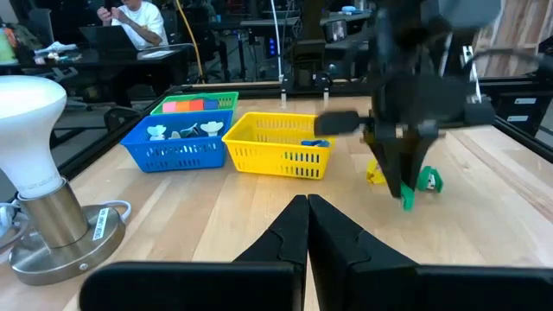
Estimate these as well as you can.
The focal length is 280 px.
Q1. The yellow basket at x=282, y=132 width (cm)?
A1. 14.9 cm

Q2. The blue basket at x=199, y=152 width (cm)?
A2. 13.6 cm

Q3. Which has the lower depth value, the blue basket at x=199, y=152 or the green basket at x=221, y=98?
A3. The blue basket

